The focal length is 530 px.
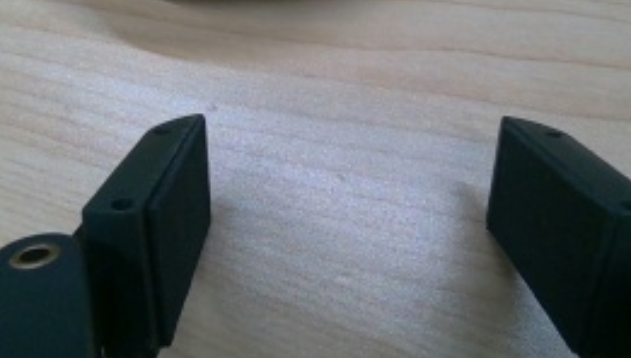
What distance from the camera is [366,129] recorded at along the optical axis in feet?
0.39

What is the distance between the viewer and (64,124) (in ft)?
0.38

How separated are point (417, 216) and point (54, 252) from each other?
69 mm

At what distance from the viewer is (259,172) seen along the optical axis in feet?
0.37

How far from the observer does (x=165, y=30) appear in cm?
12.8

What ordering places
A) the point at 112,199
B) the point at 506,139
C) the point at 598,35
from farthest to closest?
the point at 598,35 > the point at 506,139 > the point at 112,199

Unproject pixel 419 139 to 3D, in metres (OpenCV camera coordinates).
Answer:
(0.023, -0.009, 0.117)

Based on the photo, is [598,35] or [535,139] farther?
[598,35]

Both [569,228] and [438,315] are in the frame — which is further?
[438,315]

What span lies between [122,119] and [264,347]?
0.06 meters

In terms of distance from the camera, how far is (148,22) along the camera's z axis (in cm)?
12.9

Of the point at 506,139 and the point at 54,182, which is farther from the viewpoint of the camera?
the point at 54,182

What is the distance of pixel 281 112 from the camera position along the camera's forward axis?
4.67 inches

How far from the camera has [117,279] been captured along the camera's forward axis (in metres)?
0.07

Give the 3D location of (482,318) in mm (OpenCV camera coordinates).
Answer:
(31, 26, 101)

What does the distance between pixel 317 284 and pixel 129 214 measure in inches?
1.91

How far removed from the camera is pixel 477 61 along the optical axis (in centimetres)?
12.6

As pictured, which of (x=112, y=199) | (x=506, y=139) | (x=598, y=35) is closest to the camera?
(x=112, y=199)

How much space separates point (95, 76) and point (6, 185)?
31 millimetres

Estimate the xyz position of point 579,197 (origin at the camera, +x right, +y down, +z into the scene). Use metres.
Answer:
(0.035, 0.002, 0.070)

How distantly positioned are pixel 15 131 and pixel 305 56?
0.07 m

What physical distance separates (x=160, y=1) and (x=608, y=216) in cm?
11.3

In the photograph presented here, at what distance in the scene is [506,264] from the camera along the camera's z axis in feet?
0.34
